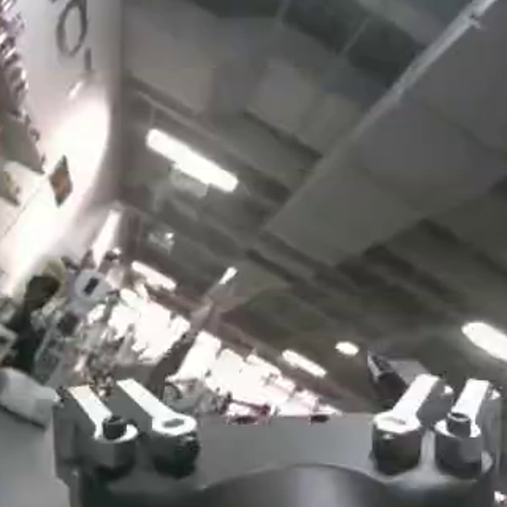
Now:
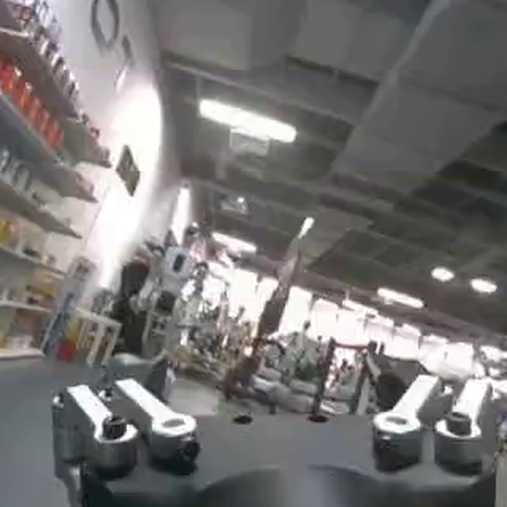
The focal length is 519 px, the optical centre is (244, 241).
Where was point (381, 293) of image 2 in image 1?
[286, 355]
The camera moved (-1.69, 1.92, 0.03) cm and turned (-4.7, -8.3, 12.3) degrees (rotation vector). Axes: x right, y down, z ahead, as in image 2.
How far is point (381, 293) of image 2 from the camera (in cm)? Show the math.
Match in image 1: (286, 355)
Lens distortion: small
Corrected for the turn = (286, 355) rotated by (4.7, 8.3, -12.3) degrees = (381, 294)
Shift in y = 294 - 293 = 1 px, too small to triangulate
Estimated depth ≈ 621.6 cm
